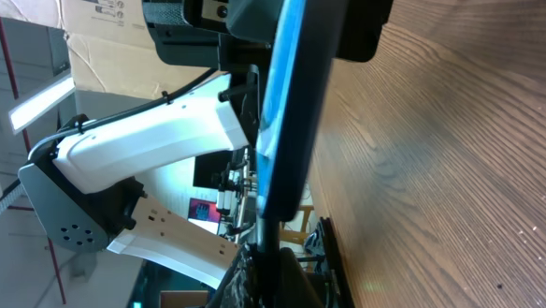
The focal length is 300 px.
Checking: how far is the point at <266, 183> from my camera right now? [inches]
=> 2.4 inches
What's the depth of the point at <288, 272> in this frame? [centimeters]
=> 7.3 centimeters
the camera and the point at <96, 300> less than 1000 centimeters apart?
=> yes
